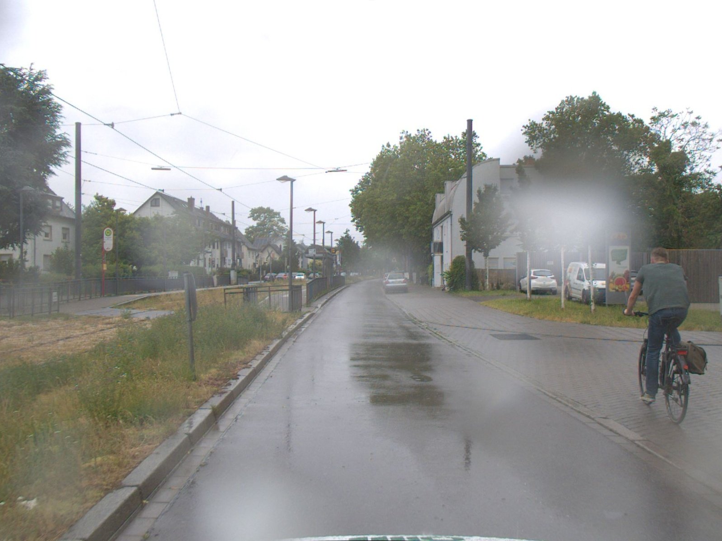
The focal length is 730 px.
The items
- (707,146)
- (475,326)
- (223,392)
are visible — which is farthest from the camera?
(707,146)

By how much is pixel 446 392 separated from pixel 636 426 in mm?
2707

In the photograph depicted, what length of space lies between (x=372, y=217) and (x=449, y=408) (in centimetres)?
7118

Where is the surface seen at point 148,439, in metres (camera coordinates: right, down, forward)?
(-1.77, 1.34, 6.09)

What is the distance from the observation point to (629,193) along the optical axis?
46851mm

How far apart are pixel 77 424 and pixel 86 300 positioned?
30.8 meters

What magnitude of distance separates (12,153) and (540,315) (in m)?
27.5

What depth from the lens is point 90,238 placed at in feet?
255

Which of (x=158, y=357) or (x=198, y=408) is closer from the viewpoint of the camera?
(x=198, y=408)

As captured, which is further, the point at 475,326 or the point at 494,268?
the point at 494,268

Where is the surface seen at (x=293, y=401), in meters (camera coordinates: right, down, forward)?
(-0.79, 1.47, 8.54)

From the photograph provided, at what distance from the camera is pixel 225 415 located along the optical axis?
772 cm

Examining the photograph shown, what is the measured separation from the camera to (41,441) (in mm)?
5383

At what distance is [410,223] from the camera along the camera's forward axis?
74232 millimetres

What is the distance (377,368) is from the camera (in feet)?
36.8

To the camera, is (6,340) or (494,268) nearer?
(6,340)

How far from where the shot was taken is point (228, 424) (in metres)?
7.31

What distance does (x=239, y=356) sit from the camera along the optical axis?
11.6 m

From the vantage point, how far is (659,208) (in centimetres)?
5003

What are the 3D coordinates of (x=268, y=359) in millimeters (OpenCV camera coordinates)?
(-1519, 1393, 11940)

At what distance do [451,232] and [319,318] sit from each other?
31821mm

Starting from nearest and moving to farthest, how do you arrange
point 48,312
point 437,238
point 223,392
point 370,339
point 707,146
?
point 223,392 → point 370,339 → point 48,312 → point 707,146 → point 437,238

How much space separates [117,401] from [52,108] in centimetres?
3808
